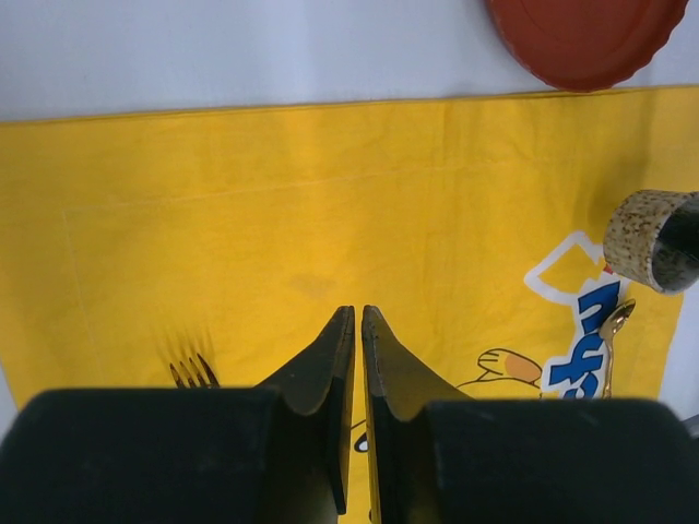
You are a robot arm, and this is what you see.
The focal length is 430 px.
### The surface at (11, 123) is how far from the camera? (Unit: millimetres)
195

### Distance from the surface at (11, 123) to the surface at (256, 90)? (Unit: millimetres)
114

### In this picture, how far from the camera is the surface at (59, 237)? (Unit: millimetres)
217

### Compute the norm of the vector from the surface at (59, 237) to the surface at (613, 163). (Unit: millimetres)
376

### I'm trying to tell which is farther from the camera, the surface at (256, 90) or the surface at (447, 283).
surface at (447, 283)

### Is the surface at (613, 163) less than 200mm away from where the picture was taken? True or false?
False

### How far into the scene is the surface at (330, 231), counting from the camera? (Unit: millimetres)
267

